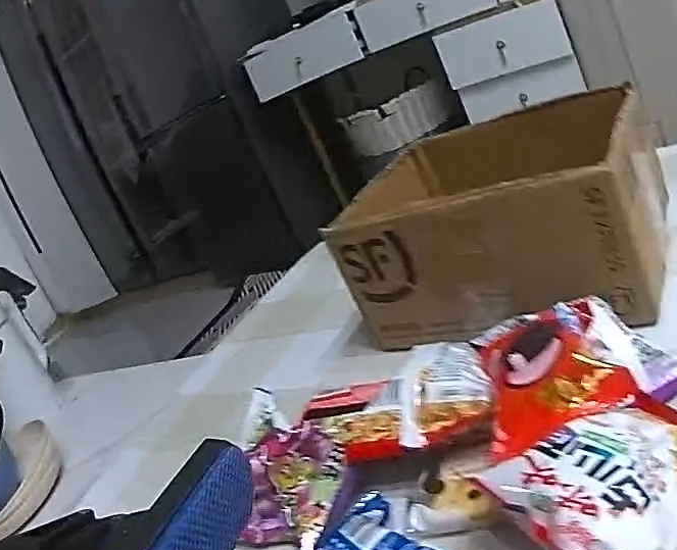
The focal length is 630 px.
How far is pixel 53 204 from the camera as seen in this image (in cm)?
310.9

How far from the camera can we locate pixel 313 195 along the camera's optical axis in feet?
7.662

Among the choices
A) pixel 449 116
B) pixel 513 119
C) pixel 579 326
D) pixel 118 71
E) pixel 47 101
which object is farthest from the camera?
pixel 47 101

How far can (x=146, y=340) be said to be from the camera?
102.24 inches

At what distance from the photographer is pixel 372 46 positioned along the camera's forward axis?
5.758ft

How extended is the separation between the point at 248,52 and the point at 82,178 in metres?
1.319

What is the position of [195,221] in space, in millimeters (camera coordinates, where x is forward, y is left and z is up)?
(2541, 598, 213)

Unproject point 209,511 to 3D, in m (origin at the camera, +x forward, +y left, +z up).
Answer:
(0.099, 0.023, -0.039)

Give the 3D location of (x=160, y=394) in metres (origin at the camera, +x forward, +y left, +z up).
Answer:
(0.879, 0.265, -0.168)

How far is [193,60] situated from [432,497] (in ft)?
6.867

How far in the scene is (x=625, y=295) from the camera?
0.323 metres

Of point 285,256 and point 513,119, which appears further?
point 285,256

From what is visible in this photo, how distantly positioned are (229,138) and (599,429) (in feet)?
6.970

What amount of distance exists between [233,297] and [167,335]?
0.328m

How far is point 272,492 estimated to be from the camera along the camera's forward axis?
32.6 cm

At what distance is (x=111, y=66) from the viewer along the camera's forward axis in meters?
2.354

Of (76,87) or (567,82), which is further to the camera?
(76,87)

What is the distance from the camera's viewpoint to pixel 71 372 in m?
2.794

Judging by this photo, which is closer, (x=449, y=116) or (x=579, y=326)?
(x=579, y=326)

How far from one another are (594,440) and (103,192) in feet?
9.620

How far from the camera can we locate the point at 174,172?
8.059ft

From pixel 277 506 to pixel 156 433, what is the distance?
0.835 ft

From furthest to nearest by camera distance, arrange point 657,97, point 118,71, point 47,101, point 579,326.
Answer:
point 47,101 > point 118,71 > point 657,97 > point 579,326
